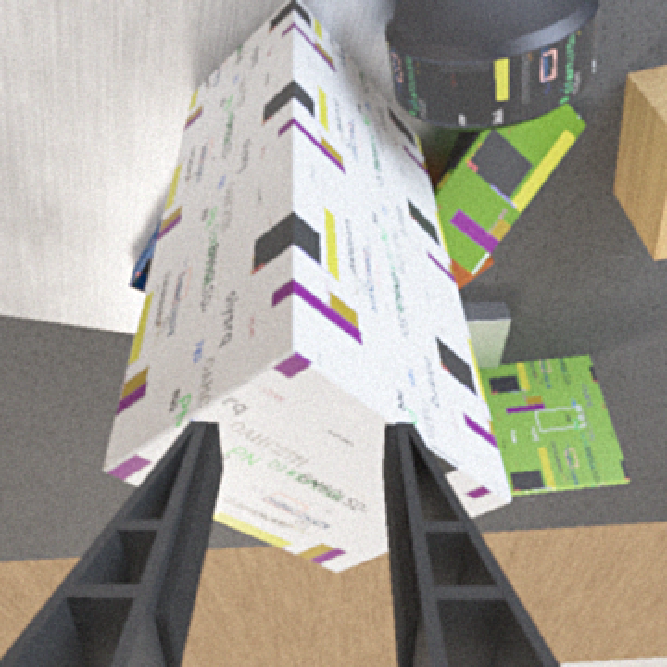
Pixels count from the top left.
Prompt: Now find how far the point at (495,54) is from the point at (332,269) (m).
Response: 0.115 m

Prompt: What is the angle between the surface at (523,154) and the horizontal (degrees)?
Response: 26 degrees

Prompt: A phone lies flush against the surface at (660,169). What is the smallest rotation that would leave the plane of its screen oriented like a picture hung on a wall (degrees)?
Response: 0 degrees

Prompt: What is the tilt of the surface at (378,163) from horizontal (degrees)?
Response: 90 degrees

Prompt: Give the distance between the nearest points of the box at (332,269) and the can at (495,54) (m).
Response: 0.014 m

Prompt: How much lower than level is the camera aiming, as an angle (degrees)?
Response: 43 degrees

